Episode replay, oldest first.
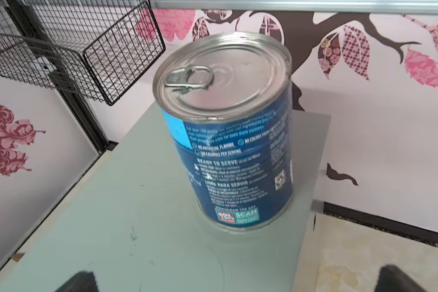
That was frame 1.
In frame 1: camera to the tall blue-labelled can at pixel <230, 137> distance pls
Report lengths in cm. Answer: 15.6 cm.
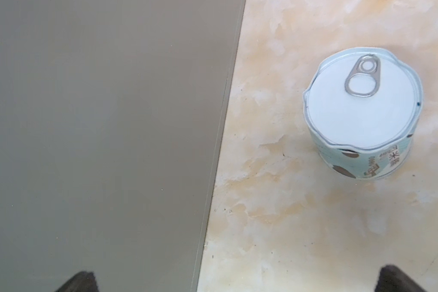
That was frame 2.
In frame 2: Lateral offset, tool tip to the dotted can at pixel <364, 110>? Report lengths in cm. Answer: Right by 8.7 cm.
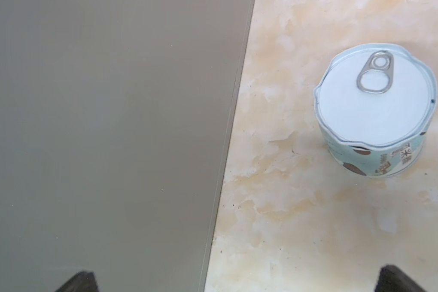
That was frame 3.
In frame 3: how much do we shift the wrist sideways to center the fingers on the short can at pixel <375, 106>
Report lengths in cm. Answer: Right by 9.4 cm.
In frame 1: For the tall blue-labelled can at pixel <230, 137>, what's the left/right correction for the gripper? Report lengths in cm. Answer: Left by 0.1 cm.
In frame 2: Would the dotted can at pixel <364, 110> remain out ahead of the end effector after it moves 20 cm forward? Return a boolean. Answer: False
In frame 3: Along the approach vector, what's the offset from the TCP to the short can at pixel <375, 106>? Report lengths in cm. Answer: 10.9 cm.
